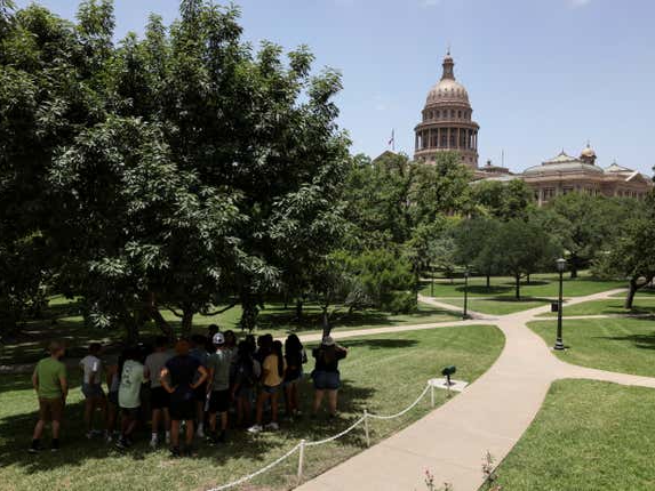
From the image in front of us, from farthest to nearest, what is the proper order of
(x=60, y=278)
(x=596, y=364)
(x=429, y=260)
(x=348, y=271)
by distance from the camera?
(x=429, y=260) > (x=348, y=271) > (x=596, y=364) > (x=60, y=278)

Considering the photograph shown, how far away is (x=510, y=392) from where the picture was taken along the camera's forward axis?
13622 millimetres

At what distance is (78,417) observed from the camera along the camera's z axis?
11131 millimetres

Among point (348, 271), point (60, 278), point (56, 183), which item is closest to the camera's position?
point (56, 183)

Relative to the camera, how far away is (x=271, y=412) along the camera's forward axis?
1046 cm

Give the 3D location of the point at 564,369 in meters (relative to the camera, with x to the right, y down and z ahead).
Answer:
(8.32, 4.36, 16.97)

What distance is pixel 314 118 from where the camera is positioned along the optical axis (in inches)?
448

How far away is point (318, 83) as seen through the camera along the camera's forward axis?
11672mm

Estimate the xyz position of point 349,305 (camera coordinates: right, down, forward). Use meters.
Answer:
(1.25, 3.45, 27.75)

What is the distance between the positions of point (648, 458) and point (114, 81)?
12502 millimetres

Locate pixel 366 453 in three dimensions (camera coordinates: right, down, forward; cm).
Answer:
(72, 385, 891)

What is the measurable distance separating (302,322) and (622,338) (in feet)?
61.8

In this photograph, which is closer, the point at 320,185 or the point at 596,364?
the point at 320,185

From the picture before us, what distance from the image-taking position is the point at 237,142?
10059mm

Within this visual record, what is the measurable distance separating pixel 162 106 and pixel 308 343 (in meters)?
15.8

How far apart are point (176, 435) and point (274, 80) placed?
7658 millimetres

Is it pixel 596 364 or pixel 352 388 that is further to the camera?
pixel 596 364

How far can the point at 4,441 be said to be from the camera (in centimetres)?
954

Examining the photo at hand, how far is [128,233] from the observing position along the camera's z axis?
923 cm

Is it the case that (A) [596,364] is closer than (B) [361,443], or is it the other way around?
(B) [361,443]

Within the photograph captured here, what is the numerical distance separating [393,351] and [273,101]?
12918mm

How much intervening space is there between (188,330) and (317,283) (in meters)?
3.57

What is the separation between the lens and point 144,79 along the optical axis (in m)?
10.1
